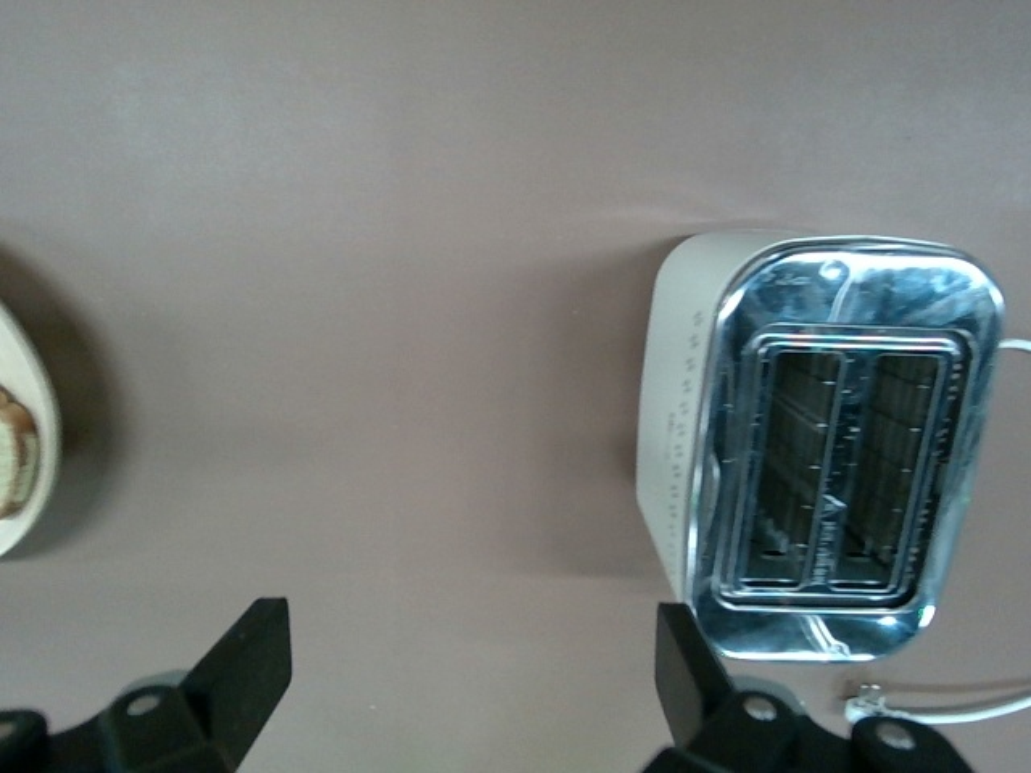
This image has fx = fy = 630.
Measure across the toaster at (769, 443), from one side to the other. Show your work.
Real size: about 20.6 cm
Edge pixels: (639, 433), (973, 461)
Size in the image = sqrt((973 - 639)^2 + (461 - 433)^2) = 335 px
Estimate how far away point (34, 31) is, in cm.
44.0
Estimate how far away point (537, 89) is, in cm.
44.9
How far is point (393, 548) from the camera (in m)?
0.549
